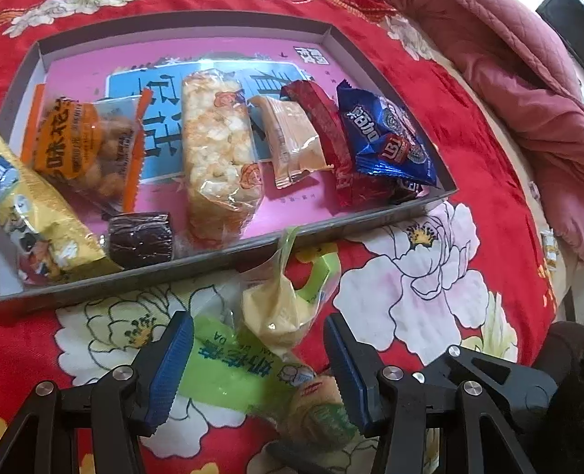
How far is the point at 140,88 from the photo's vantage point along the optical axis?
0.536ft

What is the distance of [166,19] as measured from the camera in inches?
6.96

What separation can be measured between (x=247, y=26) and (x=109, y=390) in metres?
0.298

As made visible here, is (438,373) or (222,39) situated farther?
(222,39)

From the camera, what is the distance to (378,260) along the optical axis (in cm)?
17.6

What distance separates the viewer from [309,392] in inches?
4.62

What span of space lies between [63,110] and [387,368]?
0.169 m

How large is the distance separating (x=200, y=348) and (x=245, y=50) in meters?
0.247

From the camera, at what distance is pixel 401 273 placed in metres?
0.181

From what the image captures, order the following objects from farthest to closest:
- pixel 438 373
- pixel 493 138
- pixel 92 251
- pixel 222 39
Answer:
pixel 493 138 → pixel 222 39 → pixel 438 373 → pixel 92 251

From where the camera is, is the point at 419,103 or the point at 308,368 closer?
the point at 308,368

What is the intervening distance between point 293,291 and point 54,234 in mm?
103

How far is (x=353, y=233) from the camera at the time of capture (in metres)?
0.164

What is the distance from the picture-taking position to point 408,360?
154mm

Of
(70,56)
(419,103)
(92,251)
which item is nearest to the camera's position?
(92,251)

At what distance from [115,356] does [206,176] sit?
0.092m

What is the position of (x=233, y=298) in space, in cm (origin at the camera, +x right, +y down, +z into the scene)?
(-2.8, 3.0, 13.3)

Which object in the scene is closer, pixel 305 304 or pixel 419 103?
pixel 305 304

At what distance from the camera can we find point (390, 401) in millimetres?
70

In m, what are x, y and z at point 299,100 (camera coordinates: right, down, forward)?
(0.007, -0.098, 0.187)

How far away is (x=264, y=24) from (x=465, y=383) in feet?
1.019

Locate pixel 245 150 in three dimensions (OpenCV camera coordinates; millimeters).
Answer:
(-19, -36, 113)

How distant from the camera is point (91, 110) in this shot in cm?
9.5
